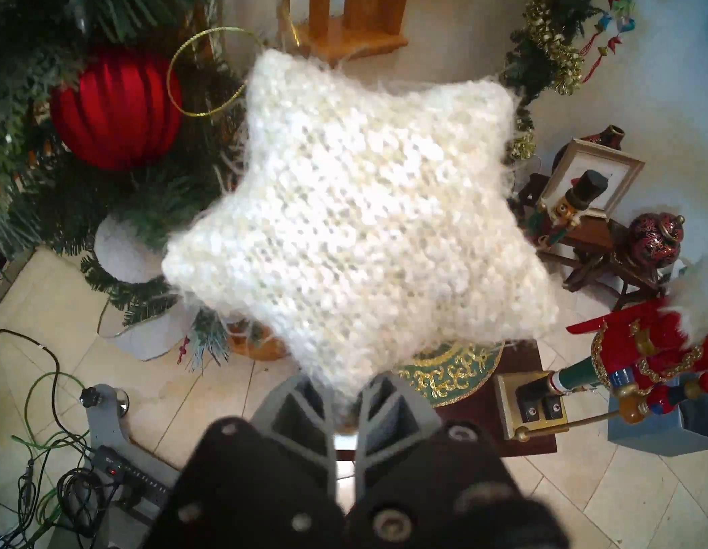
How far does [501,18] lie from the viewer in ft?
2.44

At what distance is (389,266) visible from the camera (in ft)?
0.26

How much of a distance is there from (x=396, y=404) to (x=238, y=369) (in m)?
1.07

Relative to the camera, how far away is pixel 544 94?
0.94 m

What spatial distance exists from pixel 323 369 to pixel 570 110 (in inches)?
49.07

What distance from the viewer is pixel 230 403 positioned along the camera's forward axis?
39.15 inches

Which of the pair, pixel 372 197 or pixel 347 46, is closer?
pixel 372 197

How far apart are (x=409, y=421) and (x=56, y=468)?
4.211 feet

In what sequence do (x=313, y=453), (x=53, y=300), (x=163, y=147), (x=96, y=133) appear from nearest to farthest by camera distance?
(x=313, y=453) < (x=96, y=133) < (x=163, y=147) < (x=53, y=300)

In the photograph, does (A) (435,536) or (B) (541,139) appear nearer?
(A) (435,536)

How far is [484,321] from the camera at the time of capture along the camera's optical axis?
88 mm

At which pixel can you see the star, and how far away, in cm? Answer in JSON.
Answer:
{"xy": [363, 205], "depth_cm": 7.5}

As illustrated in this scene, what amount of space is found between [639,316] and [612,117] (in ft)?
3.50

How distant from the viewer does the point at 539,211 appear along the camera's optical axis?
15.91 inches

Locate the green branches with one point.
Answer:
(13, 38)

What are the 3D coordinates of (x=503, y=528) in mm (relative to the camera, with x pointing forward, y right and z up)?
(47, 25, -41)

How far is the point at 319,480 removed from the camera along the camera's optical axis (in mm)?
66

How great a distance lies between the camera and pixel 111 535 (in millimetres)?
612

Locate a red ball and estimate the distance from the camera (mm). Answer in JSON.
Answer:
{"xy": [116, 108], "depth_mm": 142}

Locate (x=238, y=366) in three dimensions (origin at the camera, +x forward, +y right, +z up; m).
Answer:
(1.053, -0.382, -0.303)
